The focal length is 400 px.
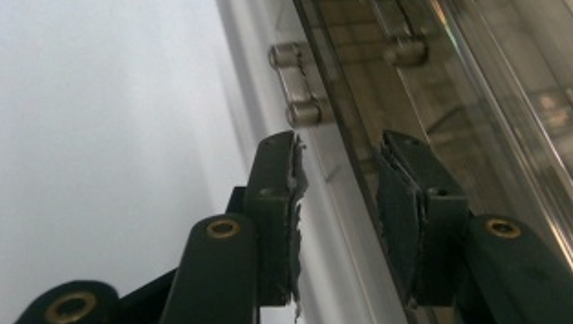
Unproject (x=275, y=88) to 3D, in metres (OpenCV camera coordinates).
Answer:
(-0.005, -0.039, 0.210)

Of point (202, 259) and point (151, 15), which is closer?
point (202, 259)

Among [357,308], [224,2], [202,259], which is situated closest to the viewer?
[202,259]

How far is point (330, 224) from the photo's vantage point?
0.19m

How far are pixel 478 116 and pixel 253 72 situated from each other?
13.1cm

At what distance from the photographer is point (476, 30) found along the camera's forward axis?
105 millimetres

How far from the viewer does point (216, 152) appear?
0.19 m

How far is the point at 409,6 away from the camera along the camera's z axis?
12.2 cm

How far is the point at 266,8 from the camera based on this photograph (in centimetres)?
22.8

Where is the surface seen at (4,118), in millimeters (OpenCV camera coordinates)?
(-125, -20, 182)

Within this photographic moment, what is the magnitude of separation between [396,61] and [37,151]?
157 millimetres

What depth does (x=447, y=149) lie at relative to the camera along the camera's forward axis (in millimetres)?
111

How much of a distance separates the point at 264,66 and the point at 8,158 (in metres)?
0.12

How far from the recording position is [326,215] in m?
0.19

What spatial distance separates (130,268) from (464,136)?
0.14 metres

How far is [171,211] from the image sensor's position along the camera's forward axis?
17.9 cm

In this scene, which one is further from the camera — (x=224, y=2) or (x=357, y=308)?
(x=224, y=2)

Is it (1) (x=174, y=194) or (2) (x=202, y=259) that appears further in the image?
(1) (x=174, y=194)

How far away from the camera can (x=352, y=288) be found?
0.18 m

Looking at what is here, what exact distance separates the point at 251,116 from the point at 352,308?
0.10 metres

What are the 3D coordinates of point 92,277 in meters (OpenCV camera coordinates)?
(-0.077, 0.046, 0.165)

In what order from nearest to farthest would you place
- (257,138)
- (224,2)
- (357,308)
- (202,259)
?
(202,259) < (357,308) < (257,138) < (224,2)

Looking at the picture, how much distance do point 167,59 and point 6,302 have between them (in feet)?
0.41
